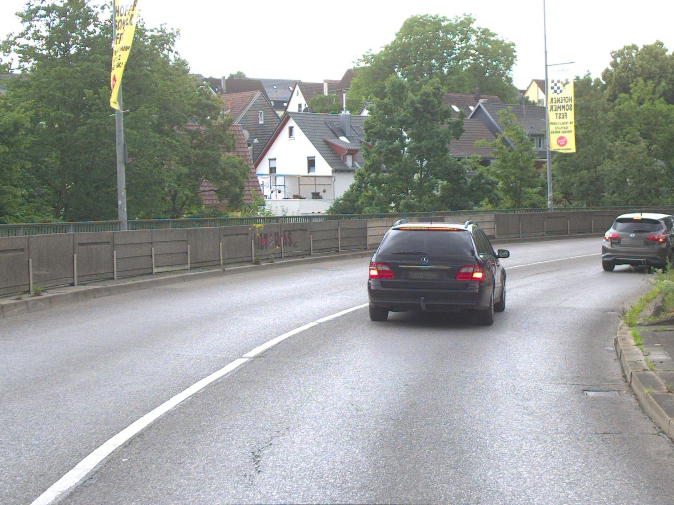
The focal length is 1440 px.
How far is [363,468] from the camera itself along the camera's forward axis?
359 inches

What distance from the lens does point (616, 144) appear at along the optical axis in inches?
2939

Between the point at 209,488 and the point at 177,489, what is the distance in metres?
0.19

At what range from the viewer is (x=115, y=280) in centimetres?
2622

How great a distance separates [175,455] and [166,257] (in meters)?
19.7

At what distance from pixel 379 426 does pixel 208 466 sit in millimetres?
2147

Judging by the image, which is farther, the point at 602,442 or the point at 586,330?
the point at 586,330

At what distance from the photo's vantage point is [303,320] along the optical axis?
20.9 m

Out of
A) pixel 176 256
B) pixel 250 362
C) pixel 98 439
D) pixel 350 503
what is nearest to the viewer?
pixel 350 503

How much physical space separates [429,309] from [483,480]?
11.2 meters

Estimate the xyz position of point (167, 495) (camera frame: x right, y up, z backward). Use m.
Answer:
(-0.94, -1.34, -7.99)

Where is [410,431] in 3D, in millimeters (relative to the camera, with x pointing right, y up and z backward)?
(533, -1301, -10542)

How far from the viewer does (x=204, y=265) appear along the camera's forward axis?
101 feet

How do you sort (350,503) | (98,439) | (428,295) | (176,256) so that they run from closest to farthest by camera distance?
(350,503) < (98,439) < (428,295) < (176,256)

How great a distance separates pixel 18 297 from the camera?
70.0ft

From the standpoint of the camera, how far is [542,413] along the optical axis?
11766mm

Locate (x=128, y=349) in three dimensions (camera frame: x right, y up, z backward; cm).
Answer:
(-232, -107, -1604)

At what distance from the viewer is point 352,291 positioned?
27981mm

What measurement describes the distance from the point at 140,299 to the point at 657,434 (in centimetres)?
1484

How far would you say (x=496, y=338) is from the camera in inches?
738

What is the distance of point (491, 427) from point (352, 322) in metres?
10.0

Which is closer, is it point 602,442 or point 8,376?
point 602,442

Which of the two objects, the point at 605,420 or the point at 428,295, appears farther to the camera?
the point at 428,295
